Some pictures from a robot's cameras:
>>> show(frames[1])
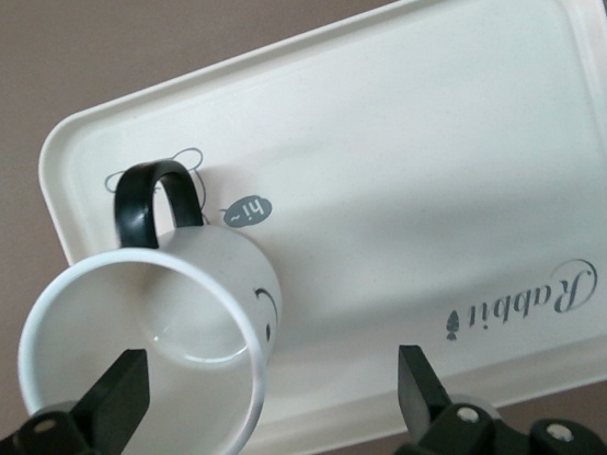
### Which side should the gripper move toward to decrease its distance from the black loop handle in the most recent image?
left

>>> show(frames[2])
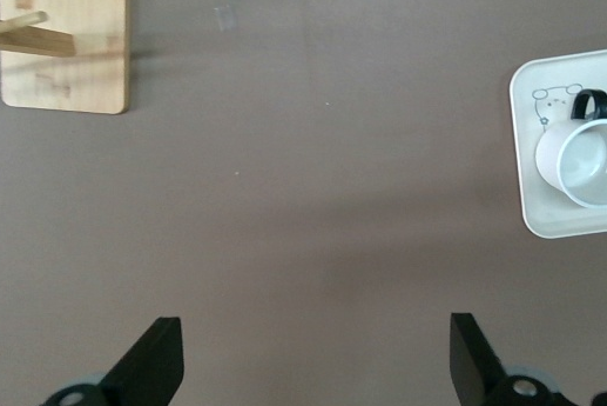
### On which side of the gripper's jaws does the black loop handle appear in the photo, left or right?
right

